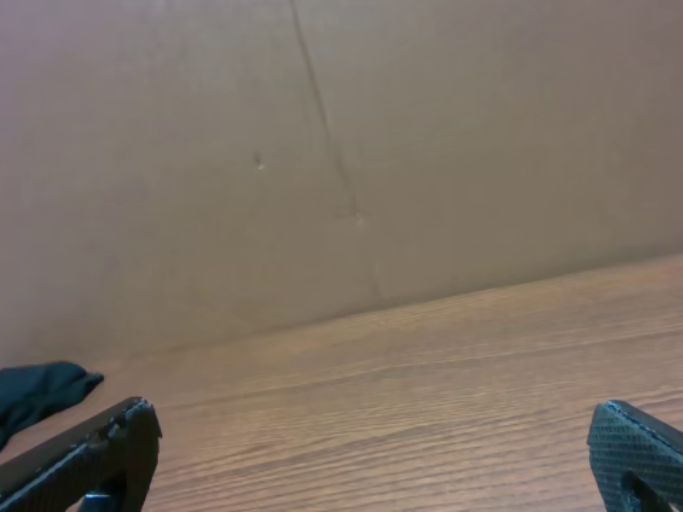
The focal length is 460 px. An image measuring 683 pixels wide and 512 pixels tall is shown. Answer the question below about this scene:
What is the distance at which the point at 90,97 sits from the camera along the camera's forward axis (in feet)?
1.986

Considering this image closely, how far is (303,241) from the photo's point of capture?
64.3 cm

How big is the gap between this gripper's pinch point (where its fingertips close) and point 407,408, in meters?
0.364

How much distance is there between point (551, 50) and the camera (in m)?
0.505

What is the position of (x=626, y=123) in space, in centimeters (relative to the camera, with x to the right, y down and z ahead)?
(33.9, -15.8, 52.1)

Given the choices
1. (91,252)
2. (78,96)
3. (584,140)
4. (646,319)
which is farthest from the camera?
(91,252)

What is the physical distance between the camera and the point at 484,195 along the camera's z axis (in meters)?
0.581

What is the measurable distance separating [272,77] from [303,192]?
146mm

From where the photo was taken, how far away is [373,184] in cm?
59.7

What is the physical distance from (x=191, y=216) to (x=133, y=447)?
0.593m

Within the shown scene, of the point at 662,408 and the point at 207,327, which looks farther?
the point at 207,327

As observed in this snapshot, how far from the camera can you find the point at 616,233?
0.570 m

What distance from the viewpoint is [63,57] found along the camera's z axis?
1.936 feet

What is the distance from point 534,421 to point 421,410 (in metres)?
0.102

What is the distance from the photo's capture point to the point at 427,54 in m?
0.527

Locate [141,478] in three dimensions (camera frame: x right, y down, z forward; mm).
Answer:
(-39, 43, 92)

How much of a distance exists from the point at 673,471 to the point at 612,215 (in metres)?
0.584

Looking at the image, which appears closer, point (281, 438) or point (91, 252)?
point (281, 438)

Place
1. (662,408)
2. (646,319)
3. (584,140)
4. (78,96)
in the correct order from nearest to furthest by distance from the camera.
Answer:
(662,408)
(646,319)
(584,140)
(78,96)

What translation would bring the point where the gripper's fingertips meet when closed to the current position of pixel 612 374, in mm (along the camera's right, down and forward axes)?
(234, 71, 297)

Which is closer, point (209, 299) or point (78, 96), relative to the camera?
point (78, 96)

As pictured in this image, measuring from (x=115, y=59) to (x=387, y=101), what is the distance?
0.337 metres

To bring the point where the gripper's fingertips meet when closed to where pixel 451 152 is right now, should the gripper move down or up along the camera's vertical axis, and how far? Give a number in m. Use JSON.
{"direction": "up", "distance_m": 0.163}

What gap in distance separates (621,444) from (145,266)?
701mm

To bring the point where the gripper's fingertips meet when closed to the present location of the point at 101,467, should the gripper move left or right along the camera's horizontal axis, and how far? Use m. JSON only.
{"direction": "left", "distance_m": 0.046}

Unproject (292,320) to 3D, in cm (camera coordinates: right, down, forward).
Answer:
(-7.1, 9.6, 69.6)

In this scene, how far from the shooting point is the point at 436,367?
48.6 cm
